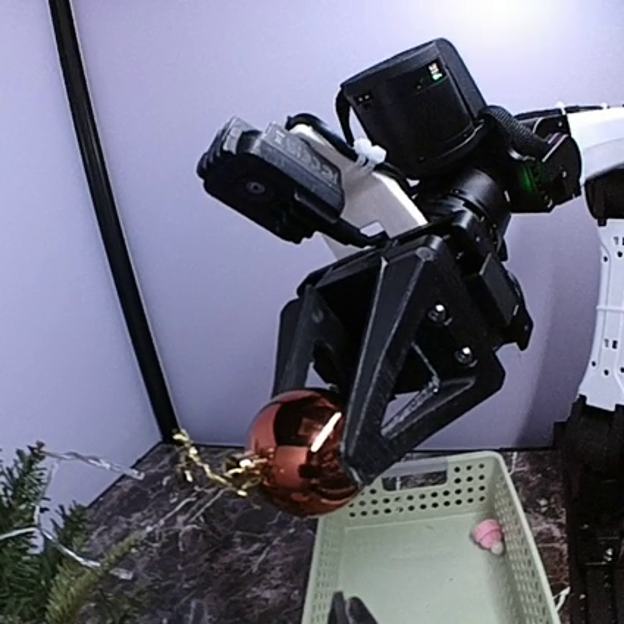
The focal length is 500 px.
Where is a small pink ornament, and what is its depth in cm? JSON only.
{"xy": [486, 535], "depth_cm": 49.8}
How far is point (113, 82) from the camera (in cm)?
79.7
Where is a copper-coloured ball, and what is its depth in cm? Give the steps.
Pixel: (297, 429)
Edge pixels: (288, 393), (312, 515)
Apparent size = √((312 - 288)² + (515 - 393)²) = 124 px
Real size ≈ 4.4 cm
Distance from the camera = focal length · real size / apparent size = 500 · 4.4 / 124 = 17.7 cm
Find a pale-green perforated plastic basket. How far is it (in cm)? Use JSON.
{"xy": [467, 612], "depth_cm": 42.5}
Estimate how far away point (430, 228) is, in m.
0.188
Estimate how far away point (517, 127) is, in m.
0.230
